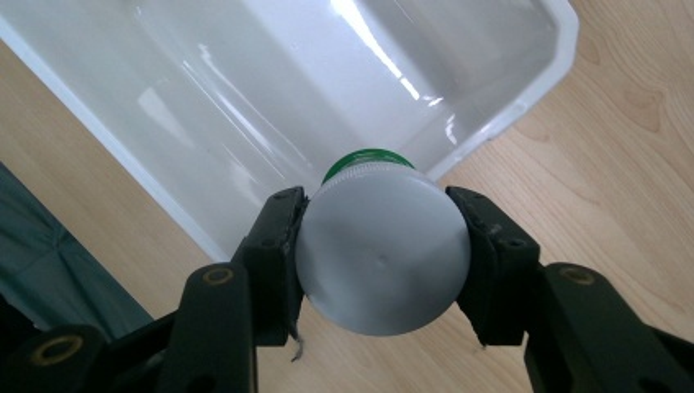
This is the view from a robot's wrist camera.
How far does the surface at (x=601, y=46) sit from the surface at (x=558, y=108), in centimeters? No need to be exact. 5cm
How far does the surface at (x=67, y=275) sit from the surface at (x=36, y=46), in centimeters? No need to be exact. 35cm
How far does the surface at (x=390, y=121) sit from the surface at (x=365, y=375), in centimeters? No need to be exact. 22cm
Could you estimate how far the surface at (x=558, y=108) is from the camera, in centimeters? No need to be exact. 26cm
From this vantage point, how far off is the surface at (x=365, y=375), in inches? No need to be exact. 12in
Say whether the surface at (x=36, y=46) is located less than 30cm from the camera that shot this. yes
